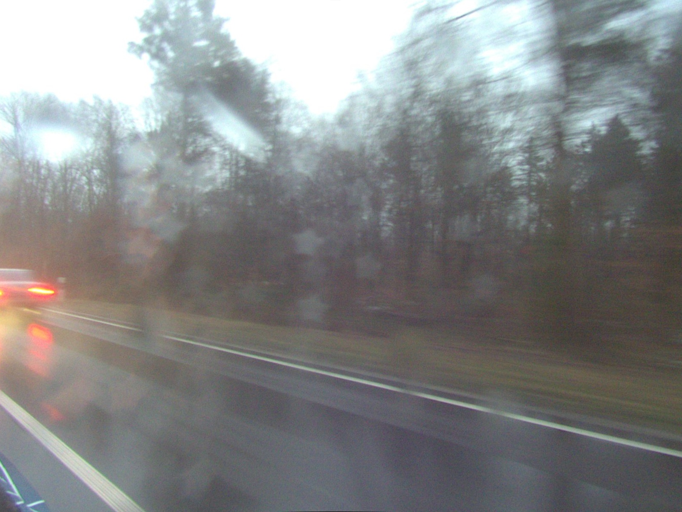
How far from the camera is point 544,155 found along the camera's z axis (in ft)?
33.6

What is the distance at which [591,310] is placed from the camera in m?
10.2

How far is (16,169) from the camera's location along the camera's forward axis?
178ft

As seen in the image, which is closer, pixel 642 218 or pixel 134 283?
pixel 642 218

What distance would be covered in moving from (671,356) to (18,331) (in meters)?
16.2

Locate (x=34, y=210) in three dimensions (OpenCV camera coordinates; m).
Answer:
(-32.08, -4.62, 44.26)

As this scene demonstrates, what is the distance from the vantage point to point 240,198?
2199 cm

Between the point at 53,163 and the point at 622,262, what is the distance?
61680mm

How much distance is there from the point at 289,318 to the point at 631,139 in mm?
10215

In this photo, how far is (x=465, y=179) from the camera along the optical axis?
1262 cm

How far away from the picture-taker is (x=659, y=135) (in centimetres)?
835

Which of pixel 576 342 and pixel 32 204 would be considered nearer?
pixel 576 342

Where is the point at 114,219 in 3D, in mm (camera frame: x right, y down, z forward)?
(-17005, -2665, 31829)

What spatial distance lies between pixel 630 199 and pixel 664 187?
939 mm

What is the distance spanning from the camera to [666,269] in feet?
43.5

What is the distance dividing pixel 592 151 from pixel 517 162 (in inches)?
69.1

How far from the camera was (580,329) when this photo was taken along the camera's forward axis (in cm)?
1025

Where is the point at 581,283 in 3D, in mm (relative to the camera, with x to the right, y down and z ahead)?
(5879, 665, 10446)

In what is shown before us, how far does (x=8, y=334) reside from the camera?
9200 mm

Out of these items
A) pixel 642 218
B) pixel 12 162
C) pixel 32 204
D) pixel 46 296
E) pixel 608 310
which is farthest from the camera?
pixel 12 162

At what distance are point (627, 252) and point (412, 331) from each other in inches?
334

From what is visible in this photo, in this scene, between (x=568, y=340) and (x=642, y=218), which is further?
(x=642, y=218)

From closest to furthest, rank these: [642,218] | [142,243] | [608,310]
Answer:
[608,310] → [642,218] → [142,243]
